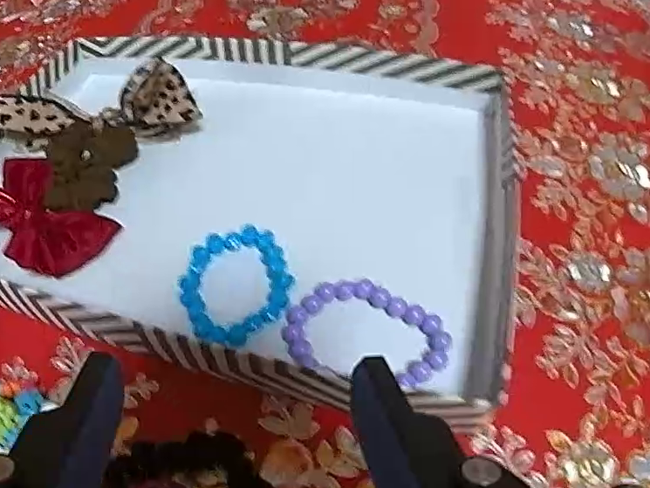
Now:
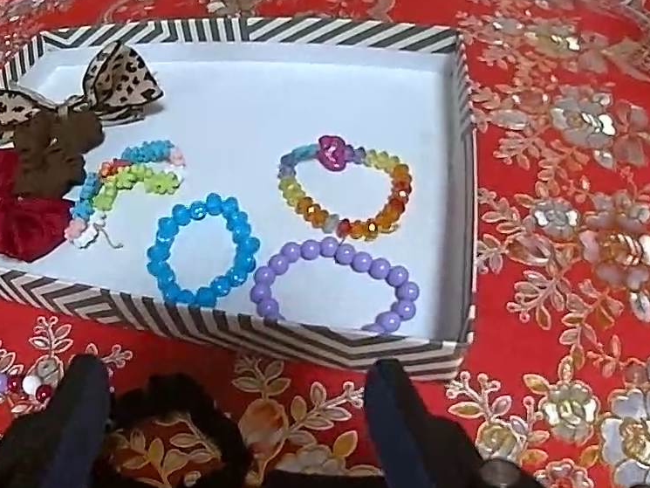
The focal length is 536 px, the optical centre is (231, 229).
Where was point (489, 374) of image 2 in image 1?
[514, 428]
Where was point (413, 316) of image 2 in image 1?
[445, 368]
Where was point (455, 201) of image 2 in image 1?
[492, 250]
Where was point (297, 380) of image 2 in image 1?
[325, 425]
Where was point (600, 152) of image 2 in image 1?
[635, 205]
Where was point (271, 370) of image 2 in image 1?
[299, 413]
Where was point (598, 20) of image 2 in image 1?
[638, 66]
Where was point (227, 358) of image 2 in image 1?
[254, 396]
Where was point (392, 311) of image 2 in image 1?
[423, 360]
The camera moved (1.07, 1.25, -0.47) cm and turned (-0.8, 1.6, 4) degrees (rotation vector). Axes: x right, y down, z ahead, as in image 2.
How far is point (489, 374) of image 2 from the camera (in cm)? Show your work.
Match in image 1: (514, 428)
Lens distortion: too large to triangulate
Depth by eye ≈ 20.3 cm
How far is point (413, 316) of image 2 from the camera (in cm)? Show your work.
Match in image 1: (445, 368)
Lens distortion: too large to triangulate
Depth by eye ≈ 22.5 cm
